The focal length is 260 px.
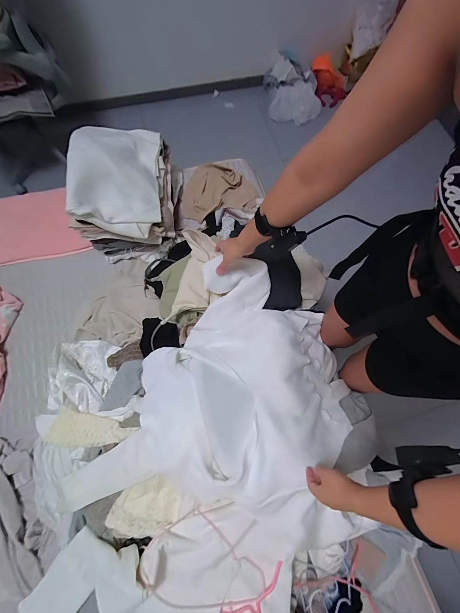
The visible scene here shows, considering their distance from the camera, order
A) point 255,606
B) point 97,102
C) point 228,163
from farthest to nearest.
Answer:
point 97,102 → point 228,163 → point 255,606

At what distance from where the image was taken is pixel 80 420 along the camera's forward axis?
0.654m

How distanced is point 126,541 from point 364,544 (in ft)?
1.954

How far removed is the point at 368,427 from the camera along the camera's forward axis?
2.289ft

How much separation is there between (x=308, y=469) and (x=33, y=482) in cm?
68.5

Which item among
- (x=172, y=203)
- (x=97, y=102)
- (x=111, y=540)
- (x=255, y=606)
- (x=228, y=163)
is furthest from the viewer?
(x=97, y=102)

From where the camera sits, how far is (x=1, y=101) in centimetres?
101.1

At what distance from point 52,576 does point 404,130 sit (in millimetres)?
1033

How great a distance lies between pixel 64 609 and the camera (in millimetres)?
564

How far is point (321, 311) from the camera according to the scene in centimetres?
81.1

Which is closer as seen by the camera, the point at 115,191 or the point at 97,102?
the point at 115,191

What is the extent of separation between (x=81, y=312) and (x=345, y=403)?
84.9 cm

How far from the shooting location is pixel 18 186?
1.345 m

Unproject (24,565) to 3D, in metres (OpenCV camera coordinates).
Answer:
(-0.480, 0.604, 0.598)

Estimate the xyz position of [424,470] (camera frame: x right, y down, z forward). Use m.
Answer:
(0.259, 0.219, 0.341)

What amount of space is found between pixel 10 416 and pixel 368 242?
39.64 inches

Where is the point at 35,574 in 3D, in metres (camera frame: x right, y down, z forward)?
(-0.456, 0.630, 0.601)

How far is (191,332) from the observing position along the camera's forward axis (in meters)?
0.677

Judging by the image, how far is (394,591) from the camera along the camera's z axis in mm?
649

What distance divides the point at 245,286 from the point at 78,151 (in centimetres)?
56.5

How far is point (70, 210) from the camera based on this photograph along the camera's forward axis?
640 millimetres

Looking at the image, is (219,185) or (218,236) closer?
(218,236)

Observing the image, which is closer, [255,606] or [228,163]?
[255,606]
